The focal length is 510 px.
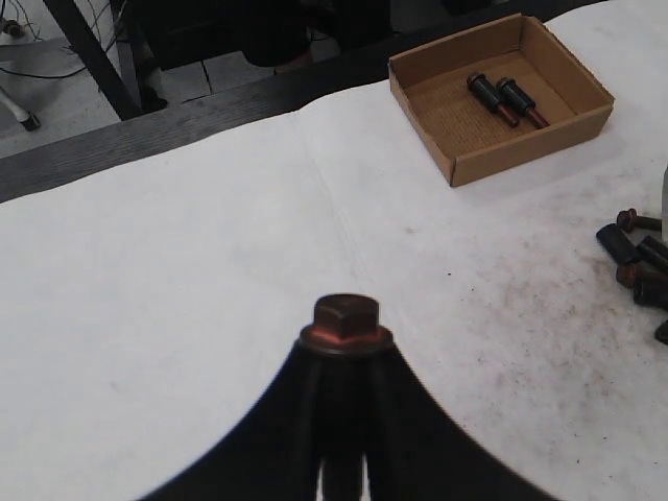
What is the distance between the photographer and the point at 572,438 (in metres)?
0.350

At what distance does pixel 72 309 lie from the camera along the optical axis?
1.472 ft

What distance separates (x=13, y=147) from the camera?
1.589 m

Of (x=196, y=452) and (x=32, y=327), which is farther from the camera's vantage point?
(x=32, y=327)

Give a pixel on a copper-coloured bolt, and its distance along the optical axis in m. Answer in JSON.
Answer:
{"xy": [347, 316], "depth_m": 0.106}

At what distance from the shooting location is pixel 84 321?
44.1cm

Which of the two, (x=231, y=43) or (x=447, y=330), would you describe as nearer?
(x=447, y=330)

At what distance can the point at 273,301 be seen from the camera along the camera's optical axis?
1.413 feet

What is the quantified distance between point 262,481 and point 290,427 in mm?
15

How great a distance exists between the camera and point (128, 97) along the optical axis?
138.3cm

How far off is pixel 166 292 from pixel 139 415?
0.103 m

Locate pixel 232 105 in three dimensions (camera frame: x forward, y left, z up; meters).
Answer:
(0.571, 0.114, 0.135)

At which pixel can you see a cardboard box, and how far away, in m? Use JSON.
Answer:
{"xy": [528, 141], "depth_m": 0.452}

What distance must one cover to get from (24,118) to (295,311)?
1528 mm

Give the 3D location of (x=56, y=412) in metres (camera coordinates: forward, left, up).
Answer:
(0.399, 0.213, -0.142)

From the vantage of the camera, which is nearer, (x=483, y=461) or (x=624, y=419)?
(x=483, y=461)

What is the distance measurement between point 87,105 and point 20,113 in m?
0.187

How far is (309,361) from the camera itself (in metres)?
0.099

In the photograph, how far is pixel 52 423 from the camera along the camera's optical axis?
39.5 centimetres
